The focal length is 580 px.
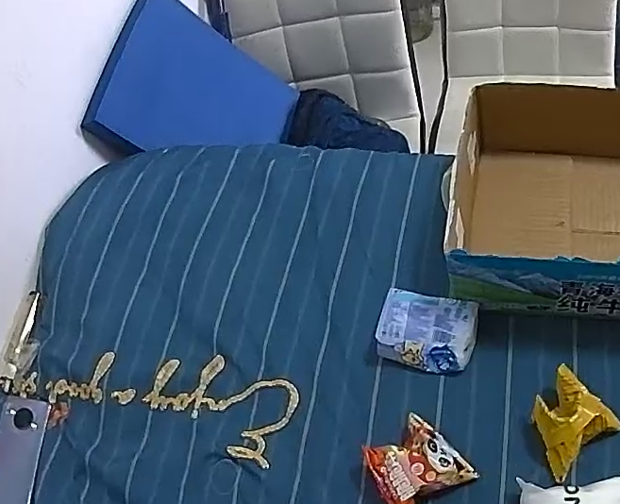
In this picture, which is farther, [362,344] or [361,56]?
[361,56]

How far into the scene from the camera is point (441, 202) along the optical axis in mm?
703

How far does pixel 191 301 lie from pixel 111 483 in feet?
0.775

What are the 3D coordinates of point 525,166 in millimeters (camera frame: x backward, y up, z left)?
(-695, 114, -265)

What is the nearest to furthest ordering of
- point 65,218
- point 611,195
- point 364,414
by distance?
point 364,414
point 611,195
point 65,218

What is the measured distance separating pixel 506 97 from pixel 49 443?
0.698 metres

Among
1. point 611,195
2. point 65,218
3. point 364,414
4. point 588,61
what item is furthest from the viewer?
point 588,61

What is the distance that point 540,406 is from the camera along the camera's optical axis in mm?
480

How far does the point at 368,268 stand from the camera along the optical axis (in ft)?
2.206

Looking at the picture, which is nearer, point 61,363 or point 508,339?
point 508,339

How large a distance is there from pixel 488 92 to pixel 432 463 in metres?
0.438

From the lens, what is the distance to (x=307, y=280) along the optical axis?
0.684m

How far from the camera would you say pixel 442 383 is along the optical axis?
56.0 centimetres

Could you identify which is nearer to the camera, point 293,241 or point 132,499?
point 132,499

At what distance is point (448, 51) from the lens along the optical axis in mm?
1299

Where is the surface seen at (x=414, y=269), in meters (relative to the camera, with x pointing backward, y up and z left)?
(-0.653, -0.020, -0.119)

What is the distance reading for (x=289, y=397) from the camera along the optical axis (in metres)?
0.600

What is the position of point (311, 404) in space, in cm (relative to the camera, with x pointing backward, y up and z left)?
(-58.9, -15.6, 0.1)

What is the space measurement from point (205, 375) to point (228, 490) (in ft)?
0.456

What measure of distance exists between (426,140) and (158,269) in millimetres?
743

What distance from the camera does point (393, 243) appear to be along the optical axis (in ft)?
2.242

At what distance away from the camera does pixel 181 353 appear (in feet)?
2.210

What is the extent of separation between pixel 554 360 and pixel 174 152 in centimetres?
62.7
